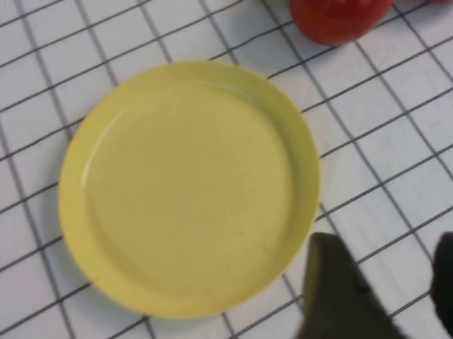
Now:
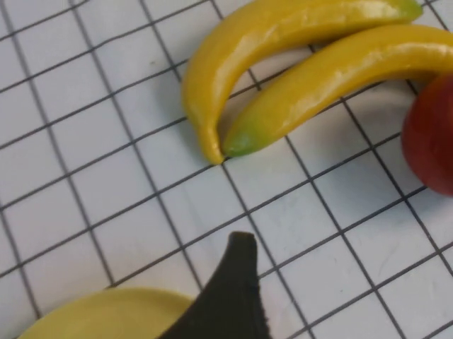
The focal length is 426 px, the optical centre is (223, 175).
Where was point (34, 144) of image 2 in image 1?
out of view
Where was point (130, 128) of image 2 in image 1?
out of view
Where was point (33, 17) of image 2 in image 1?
out of view
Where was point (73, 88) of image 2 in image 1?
out of view
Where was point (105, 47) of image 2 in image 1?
out of view
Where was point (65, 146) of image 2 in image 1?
out of view
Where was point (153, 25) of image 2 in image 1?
out of view
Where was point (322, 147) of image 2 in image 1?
out of view
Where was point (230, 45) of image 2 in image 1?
out of view
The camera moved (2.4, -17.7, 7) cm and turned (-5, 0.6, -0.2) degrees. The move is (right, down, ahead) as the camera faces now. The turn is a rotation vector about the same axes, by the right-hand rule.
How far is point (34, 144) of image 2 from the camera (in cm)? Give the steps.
In image 1: out of view, so can't triangulate
Depth: about 30.5 cm
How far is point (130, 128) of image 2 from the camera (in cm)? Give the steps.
In image 1: out of view, so can't triangulate
Depth: about 30.4 cm
